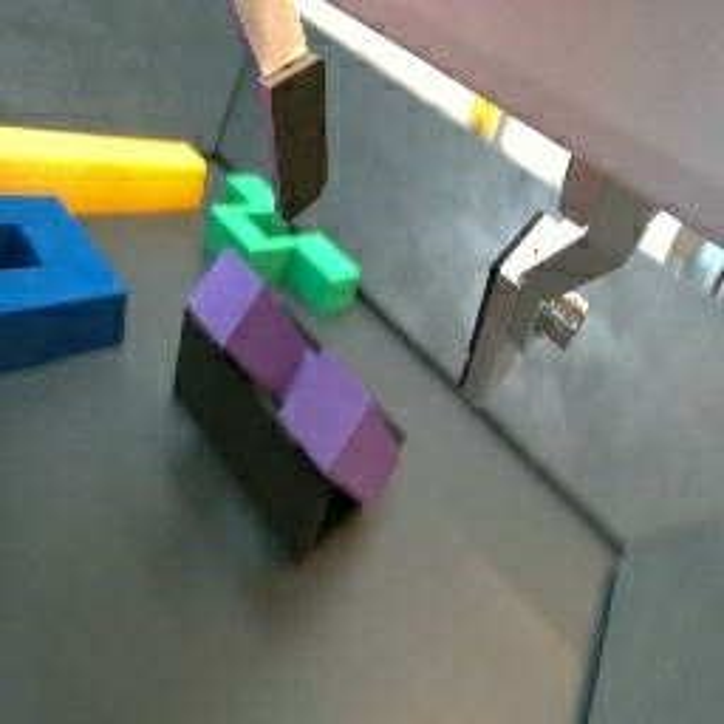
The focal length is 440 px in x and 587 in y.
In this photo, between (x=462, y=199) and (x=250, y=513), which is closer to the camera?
(x=250, y=513)

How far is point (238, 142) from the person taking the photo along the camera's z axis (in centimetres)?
56.2

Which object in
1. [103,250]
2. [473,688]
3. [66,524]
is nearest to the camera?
[66,524]

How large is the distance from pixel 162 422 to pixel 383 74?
0.44 m

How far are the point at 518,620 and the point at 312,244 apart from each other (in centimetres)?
29.8

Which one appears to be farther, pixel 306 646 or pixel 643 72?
pixel 306 646

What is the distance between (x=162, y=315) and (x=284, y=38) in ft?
0.76

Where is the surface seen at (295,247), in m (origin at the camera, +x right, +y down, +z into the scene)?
(-0.055, -0.084, 0.420)

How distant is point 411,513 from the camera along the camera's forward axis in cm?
29.5

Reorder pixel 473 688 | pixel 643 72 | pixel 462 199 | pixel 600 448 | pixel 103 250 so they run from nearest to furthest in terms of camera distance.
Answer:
1. pixel 643 72
2. pixel 473 688
3. pixel 103 250
4. pixel 600 448
5. pixel 462 199

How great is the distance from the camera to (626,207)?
0.08 m

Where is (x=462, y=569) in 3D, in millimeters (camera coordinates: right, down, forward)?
(69, 98, 280)

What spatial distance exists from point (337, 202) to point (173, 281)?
216 millimetres

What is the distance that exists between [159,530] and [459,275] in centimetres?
33.7

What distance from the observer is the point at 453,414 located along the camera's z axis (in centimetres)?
39.7

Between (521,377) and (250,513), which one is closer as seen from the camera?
(250,513)

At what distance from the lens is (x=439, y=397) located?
405 millimetres

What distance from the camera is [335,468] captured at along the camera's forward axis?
0.19m

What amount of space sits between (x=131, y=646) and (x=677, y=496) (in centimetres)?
40.0

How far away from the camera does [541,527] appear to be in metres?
0.34

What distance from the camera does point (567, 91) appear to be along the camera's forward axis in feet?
0.21

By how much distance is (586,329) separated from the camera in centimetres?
41.3

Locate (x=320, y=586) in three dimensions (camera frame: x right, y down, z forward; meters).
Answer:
(-0.017, 0.088, 0.233)
